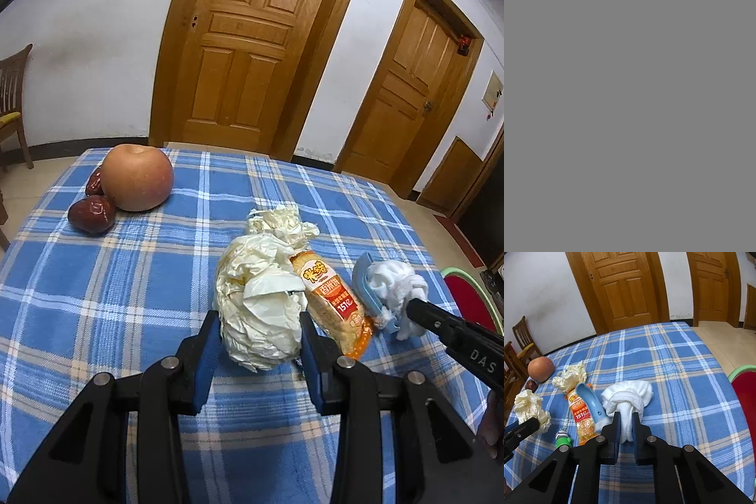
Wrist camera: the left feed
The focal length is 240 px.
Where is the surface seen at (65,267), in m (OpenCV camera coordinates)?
(-0.159, 0.012, 0.157)

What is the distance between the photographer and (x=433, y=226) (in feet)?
5.931

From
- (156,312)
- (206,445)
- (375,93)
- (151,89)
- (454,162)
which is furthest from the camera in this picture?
(454,162)

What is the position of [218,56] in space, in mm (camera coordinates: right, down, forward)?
(-231, -1265, 1144)

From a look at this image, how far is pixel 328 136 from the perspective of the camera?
1472mm

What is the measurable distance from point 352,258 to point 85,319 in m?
0.257

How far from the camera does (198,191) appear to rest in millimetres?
264

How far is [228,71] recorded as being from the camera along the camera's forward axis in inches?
48.81

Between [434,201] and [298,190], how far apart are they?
2.645 meters

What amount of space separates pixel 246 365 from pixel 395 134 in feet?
7.579

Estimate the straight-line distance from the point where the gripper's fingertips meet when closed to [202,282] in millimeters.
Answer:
71

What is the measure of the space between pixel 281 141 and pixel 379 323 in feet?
5.283

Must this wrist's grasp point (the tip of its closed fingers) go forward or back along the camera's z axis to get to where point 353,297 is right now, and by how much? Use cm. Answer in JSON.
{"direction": "forward", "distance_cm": 5.4}

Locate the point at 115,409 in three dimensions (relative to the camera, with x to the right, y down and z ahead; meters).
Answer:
(-0.045, 0.050, 0.055)

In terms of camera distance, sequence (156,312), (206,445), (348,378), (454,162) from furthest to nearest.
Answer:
(454,162) > (156,312) > (206,445) > (348,378)

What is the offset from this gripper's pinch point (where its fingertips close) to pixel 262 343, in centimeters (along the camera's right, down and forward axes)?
(-0.1, 0.1, -3.4)

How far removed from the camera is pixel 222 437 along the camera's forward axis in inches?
4.30

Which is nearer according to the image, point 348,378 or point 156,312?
point 348,378

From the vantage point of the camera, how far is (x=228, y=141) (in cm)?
161.9

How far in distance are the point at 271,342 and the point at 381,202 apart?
364 millimetres

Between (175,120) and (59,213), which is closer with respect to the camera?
(59,213)

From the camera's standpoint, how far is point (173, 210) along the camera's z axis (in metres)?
0.233

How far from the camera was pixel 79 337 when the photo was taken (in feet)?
0.415

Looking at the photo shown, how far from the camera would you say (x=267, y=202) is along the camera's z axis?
10.87 inches

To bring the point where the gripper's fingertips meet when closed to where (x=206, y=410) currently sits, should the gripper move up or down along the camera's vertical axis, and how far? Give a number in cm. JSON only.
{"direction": "down", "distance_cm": 5.8}

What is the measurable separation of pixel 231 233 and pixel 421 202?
261.4cm

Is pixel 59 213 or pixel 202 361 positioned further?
pixel 59 213
